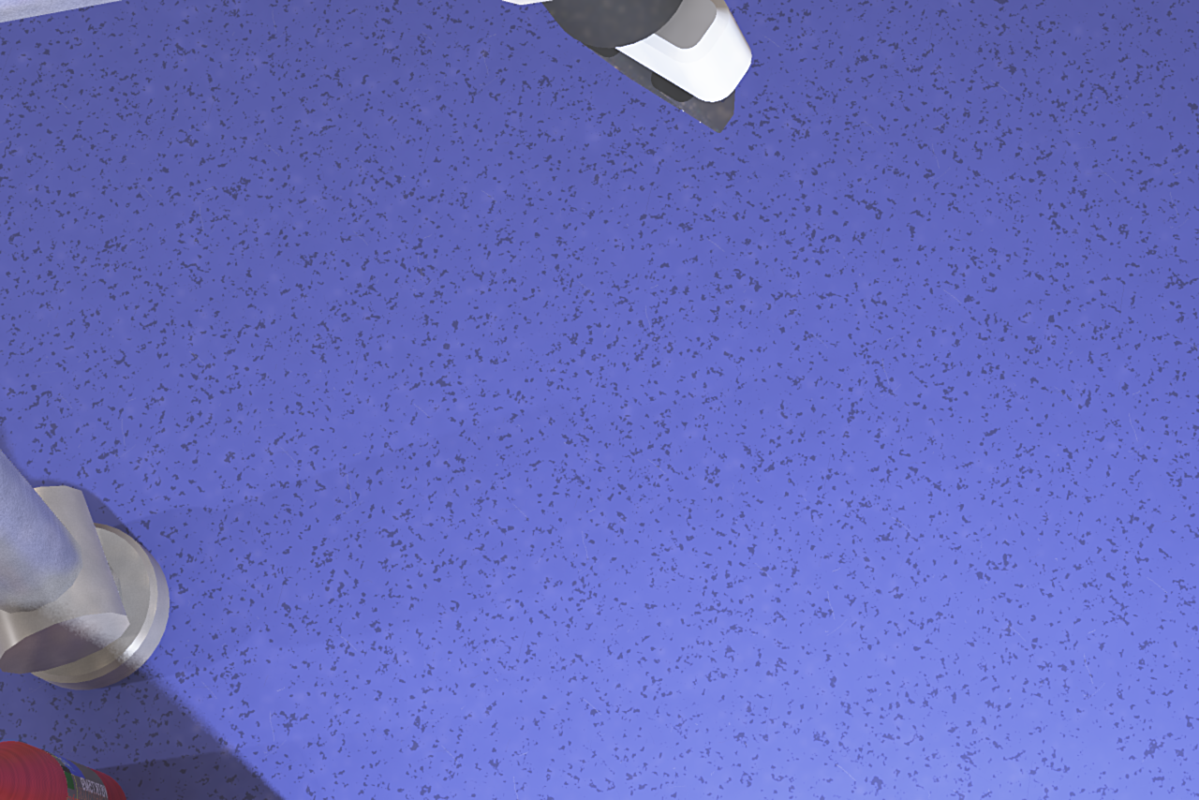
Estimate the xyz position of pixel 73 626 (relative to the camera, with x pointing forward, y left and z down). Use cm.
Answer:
(112.6, 33.2, 14.3)

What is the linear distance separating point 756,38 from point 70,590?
2.120ft

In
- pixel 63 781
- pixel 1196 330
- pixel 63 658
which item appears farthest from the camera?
pixel 1196 330

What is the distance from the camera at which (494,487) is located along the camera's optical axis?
4.133 feet

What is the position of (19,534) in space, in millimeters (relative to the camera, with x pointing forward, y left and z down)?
(1016, 330, 77)

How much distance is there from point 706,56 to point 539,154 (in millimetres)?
553

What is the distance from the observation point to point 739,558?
123.0 cm

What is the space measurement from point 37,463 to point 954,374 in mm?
661

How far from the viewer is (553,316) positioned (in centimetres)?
129.9

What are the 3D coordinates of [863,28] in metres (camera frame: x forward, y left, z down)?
(1.357, -0.200, -0.282)

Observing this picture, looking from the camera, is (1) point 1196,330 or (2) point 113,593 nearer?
(2) point 113,593

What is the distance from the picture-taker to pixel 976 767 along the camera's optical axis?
3.847ft

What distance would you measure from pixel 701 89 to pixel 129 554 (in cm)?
59.8

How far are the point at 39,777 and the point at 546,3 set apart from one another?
583mm

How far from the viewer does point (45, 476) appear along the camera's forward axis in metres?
1.288

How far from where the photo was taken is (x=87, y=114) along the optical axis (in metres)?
1.383

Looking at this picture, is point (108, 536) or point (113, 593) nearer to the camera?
point (113, 593)

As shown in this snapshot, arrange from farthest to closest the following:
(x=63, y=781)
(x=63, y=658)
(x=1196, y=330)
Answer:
(x=1196, y=330) → (x=63, y=658) → (x=63, y=781)

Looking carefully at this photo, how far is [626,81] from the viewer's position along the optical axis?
4.453ft

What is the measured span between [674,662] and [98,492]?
431 millimetres

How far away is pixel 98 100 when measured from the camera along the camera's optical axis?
54.56 inches

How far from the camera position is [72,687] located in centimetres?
122.0
